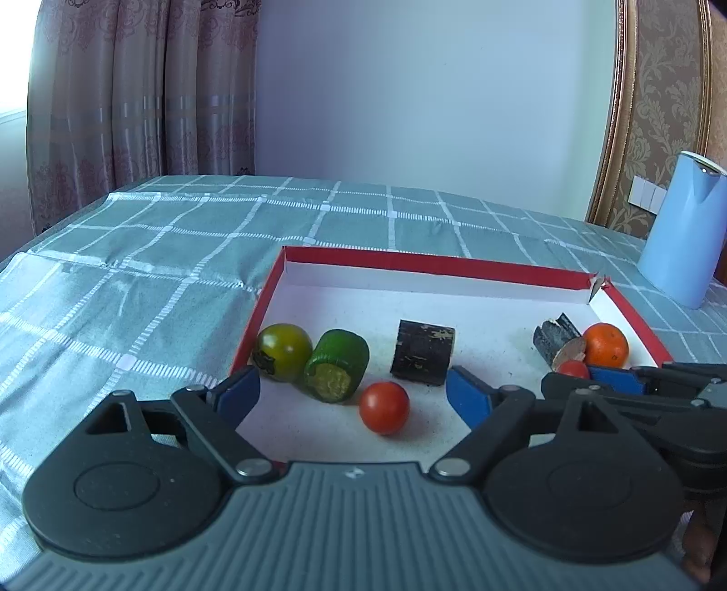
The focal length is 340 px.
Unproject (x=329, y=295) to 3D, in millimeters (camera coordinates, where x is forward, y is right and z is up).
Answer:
(276, -21, -6)

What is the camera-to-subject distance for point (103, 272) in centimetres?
27.1

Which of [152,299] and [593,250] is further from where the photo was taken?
[593,250]

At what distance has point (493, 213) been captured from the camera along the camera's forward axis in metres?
0.542

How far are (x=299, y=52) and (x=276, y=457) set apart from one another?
1.256 m

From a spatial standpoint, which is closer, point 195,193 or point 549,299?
point 549,299

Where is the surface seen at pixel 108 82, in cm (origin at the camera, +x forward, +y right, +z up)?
(54.8, -60.6, 50.5)

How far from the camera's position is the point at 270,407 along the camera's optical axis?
17.6 cm

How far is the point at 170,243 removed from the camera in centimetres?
33.5

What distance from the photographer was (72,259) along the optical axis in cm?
28.7

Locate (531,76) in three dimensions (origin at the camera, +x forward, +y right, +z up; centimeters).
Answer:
(79.8, 55.1, 66.2)

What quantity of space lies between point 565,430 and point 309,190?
1.717ft

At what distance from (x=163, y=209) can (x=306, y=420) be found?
0.394m

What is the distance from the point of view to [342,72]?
98.7cm

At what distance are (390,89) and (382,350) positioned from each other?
1.027 meters

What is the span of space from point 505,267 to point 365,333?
0.478ft

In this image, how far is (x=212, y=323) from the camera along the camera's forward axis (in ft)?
0.763

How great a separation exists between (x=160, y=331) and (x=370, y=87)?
3.478 ft

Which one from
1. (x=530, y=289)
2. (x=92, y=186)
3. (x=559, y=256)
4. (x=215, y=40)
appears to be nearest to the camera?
(x=530, y=289)

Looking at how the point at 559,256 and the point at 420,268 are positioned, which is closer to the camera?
the point at 420,268

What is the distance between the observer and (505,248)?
0.407 metres

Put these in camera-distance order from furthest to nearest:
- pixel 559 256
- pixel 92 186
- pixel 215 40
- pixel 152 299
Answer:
pixel 215 40
pixel 92 186
pixel 559 256
pixel 152 299

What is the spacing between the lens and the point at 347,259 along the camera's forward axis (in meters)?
0.280
